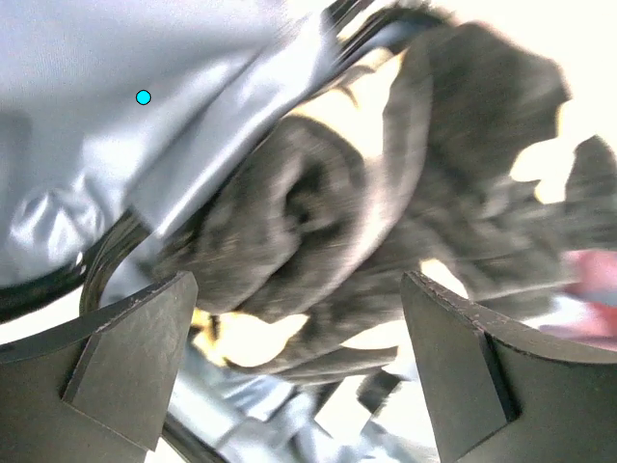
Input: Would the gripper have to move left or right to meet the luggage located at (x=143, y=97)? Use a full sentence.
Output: With the gripper as reference, the luggage located at (x=143, y=97) sits to the left.
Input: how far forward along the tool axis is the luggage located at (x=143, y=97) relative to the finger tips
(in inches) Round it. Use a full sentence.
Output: Along the tool axis, the luggage located at (x=143, y=97) sits beyond the tool tip by 6 in.
